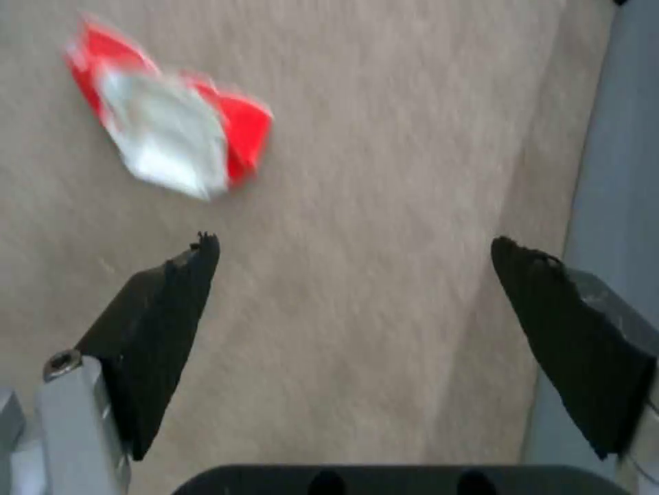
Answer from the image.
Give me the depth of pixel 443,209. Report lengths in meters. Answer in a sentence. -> The depth is 0.427 m.
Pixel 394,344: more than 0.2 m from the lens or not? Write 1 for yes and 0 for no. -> 1
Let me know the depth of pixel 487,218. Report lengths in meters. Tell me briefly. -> 0.460 m or so.
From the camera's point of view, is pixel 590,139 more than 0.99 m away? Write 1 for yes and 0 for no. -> 0
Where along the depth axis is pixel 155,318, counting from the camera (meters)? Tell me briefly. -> Somewhere near 0.083 m.
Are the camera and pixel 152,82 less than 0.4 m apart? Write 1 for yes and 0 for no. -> 1
